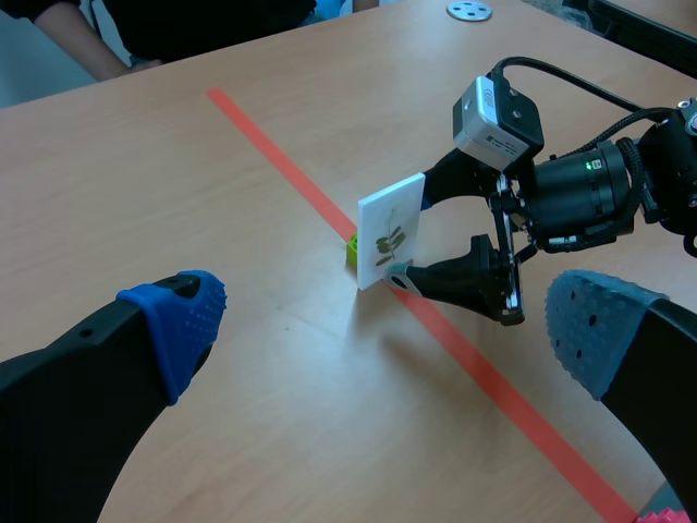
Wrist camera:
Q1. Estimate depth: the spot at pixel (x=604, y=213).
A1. About 24.2 cm

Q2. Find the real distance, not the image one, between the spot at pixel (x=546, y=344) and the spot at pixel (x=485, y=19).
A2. About 59.0 cm

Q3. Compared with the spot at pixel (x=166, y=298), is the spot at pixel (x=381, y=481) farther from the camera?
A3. Yes

